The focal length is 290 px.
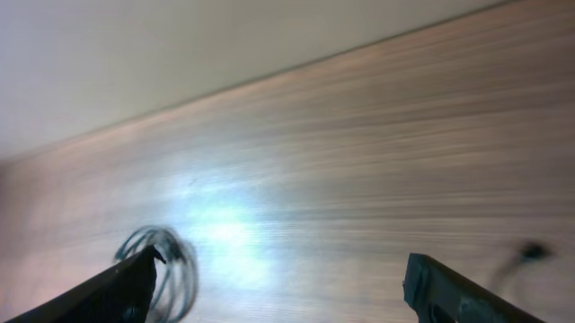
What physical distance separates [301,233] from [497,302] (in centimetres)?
34.4

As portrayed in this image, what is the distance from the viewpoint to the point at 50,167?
723mm

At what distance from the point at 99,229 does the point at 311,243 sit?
0.460 meters

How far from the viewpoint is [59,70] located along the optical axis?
44.5cm

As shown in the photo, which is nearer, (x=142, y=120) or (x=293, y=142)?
(x=293, y=142)

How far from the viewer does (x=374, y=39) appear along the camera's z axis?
1.338 feet

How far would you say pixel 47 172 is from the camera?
2.383ft

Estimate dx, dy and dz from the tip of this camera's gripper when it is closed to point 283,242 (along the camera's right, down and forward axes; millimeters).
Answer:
(-1, 80, 314)

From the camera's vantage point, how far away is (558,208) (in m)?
0.288

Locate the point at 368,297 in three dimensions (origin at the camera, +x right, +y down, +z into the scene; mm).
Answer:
(101, 163, 346)

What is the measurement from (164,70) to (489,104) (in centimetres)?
45.0

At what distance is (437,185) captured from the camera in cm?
33.9

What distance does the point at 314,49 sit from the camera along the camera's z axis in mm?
426

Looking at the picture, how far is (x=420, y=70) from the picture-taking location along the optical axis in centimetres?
37.6

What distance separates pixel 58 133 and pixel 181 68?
0.437 metres

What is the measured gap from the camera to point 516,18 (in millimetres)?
340

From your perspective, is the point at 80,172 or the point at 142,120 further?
the point at 80,172

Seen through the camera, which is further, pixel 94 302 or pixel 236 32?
pixel 236 32

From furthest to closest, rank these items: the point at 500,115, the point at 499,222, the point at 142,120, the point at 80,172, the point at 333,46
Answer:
the point at 80,172 → the point at 142,120 → the point at 333,46 → the point at 500,115 → the point at 499,222

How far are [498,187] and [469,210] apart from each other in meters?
0.038

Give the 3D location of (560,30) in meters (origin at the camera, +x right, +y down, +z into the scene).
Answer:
(0.303, -0.144, 0.319)

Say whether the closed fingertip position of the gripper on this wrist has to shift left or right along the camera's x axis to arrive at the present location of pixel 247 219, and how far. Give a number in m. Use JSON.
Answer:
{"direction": "left", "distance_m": 0.056}

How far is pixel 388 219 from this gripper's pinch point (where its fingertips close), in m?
0.292

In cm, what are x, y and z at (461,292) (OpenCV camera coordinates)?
(4.2, 3.2, 6.9)

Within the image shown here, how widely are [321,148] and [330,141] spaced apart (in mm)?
16

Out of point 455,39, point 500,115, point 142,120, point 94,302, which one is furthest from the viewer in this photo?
point 142,120

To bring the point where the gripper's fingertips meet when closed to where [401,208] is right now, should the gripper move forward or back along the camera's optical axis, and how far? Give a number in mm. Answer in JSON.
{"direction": "forward", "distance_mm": 256}
